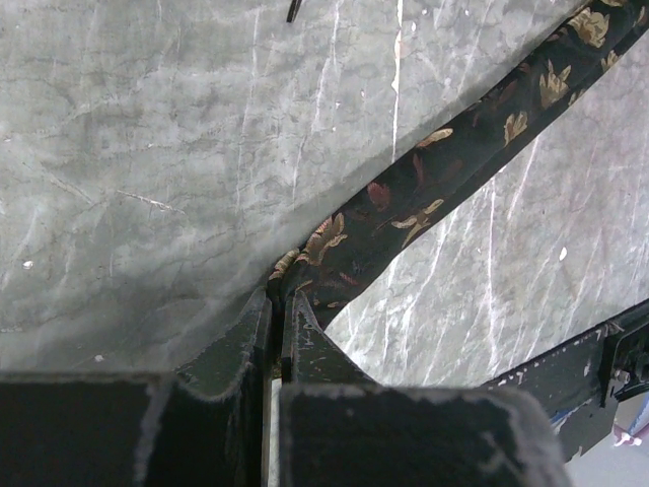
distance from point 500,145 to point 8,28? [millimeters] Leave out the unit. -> 199
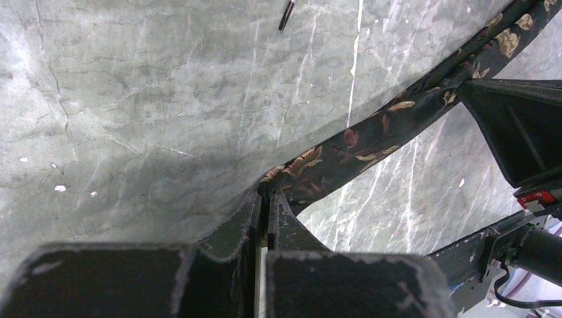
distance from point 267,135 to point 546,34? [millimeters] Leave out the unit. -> 353
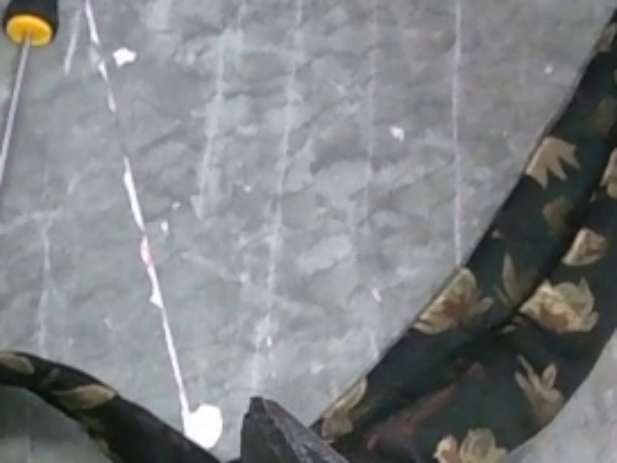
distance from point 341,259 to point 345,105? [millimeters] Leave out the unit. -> 62
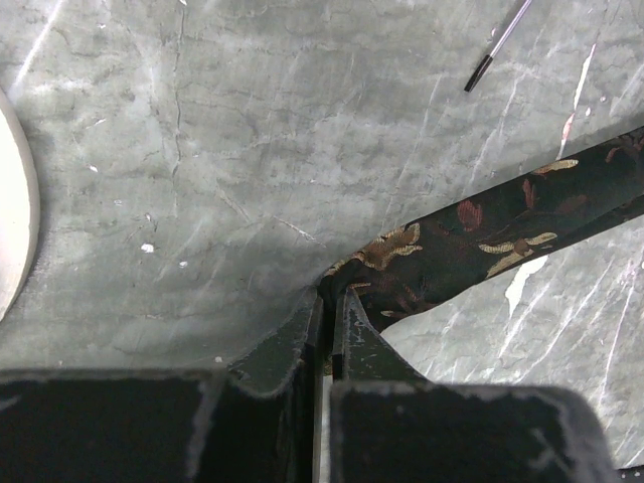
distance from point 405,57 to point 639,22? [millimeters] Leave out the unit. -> 110
